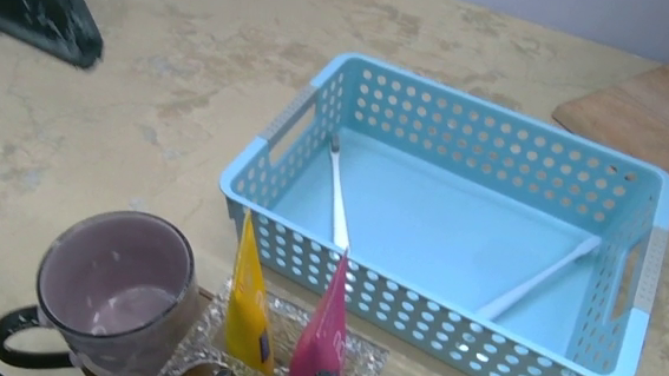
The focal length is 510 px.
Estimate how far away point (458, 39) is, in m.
0.64
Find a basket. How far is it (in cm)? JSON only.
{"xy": [480, 190], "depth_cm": 49.0}
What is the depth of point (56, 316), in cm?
28.8
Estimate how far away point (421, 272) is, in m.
0.43
